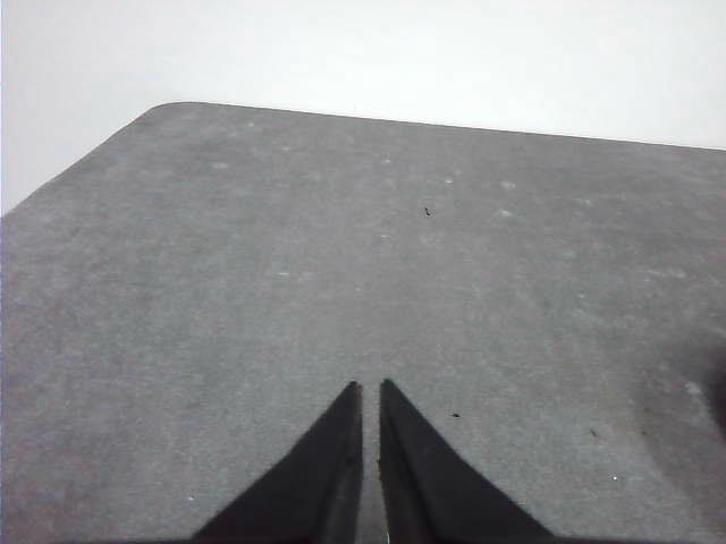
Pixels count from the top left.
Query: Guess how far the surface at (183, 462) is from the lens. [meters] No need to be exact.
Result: 0.24 m.
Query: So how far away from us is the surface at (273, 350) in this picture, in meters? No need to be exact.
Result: 0.31 m.
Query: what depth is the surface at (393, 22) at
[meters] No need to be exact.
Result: 0.64 m.
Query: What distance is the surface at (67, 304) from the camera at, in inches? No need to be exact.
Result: 13 in.
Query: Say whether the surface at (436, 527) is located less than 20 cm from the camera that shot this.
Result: Yes.
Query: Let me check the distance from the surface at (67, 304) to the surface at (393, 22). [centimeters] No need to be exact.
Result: 51 cm.
